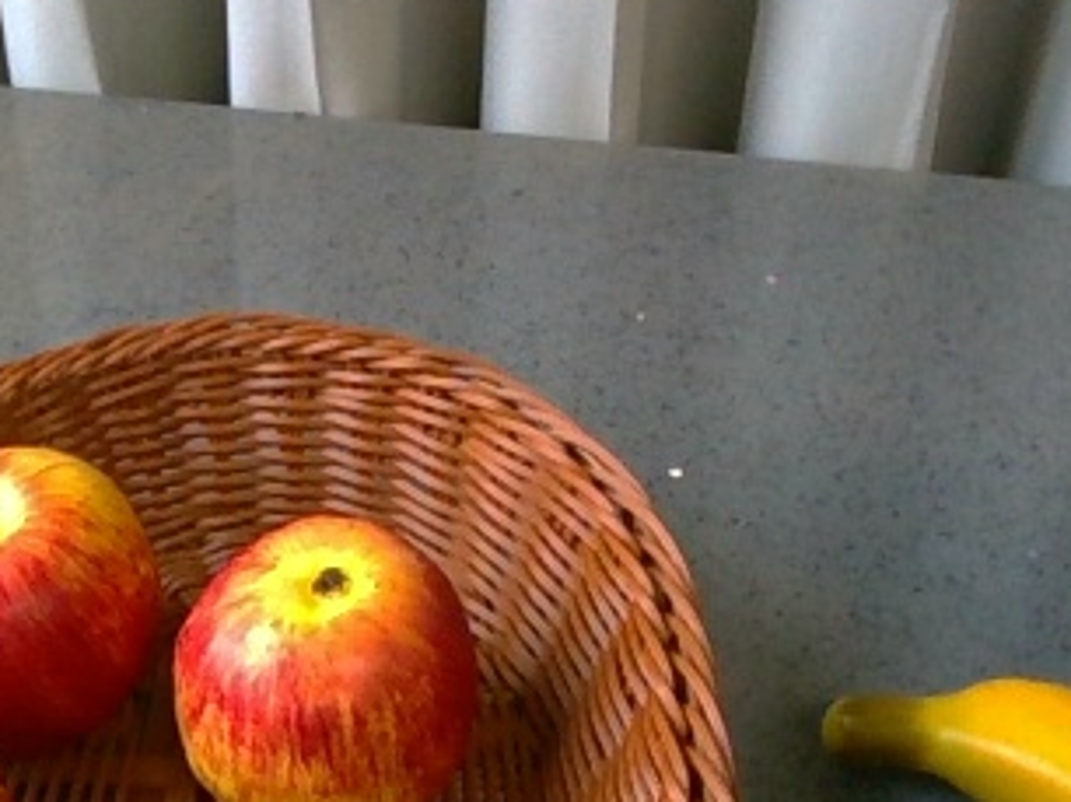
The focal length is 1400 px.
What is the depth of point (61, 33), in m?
0.684
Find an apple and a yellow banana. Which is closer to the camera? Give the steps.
Apple: at (330, 674), depth ≈ 28.9 cm
Yellow banana: at (1020, 744), depth ≈ 34.6 cm
Comparison: 28.9 < 34.6
Closer: apple
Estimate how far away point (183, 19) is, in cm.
70.7
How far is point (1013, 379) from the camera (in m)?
0.515
